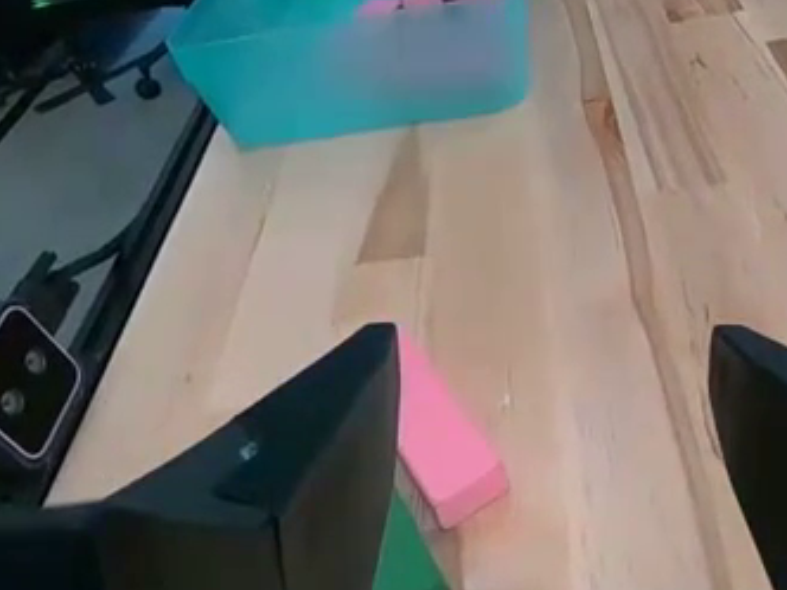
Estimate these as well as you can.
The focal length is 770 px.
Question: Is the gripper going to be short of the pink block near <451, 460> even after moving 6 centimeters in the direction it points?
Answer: Yes.

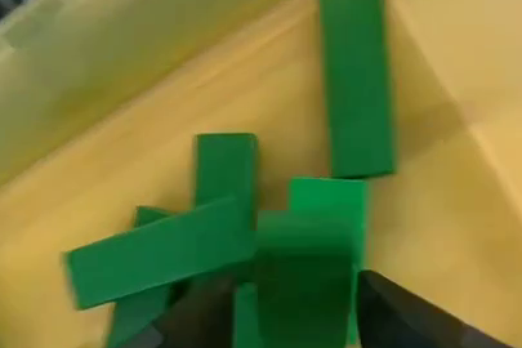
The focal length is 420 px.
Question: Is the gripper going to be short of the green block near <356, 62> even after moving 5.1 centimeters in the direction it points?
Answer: Yes.

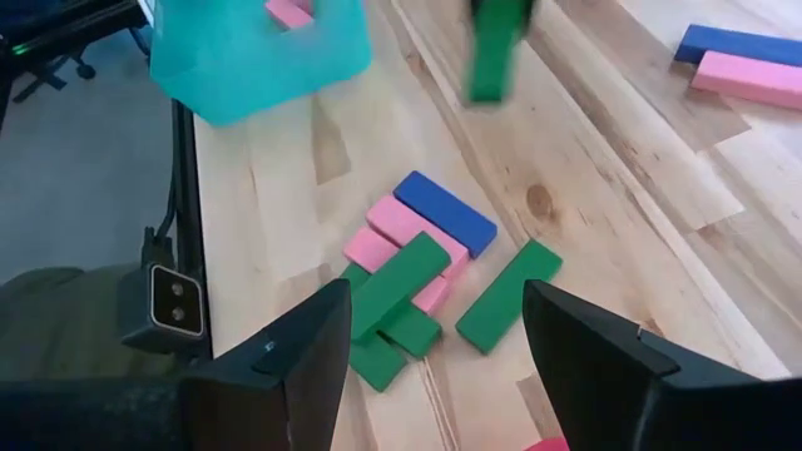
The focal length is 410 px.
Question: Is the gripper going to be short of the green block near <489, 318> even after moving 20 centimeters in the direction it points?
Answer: No.

